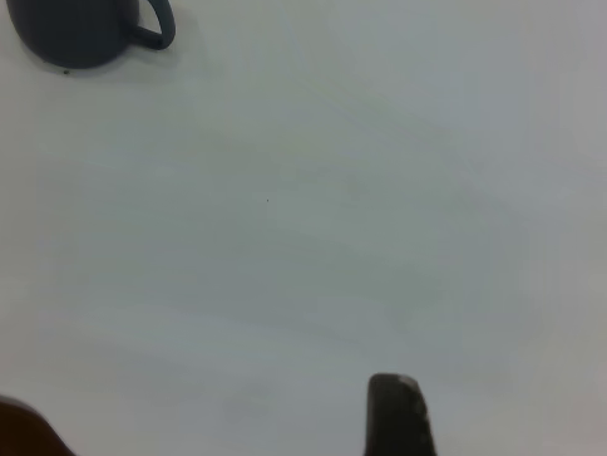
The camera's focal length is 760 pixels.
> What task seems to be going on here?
Possibly reaching for a mug
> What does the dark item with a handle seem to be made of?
Probably ceramic
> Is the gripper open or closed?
The gripper looks open, with its dark fingers set well apart.
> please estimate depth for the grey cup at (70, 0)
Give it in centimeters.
Around 50.4 cm.
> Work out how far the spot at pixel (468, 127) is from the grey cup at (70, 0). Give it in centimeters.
Roughly 29.4 cm.
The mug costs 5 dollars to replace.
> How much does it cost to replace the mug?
It costs 5 dollars to replace the mug.
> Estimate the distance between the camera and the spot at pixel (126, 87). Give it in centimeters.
Roughly 56.3 cm.
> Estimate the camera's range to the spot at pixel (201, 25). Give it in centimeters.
The camera is 59.7 cm from the spot at pixel (201, 25).
